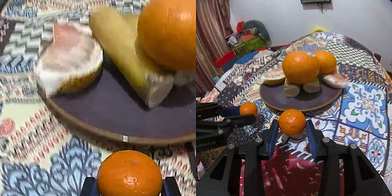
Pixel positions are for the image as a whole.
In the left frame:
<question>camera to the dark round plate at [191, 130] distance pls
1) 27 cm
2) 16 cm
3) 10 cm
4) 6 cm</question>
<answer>2)</answer>
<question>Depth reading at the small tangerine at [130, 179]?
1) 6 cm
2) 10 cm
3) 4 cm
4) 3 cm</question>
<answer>2)</answer>
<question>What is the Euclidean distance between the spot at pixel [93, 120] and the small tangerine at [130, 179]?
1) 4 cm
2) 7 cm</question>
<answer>2)</answer>
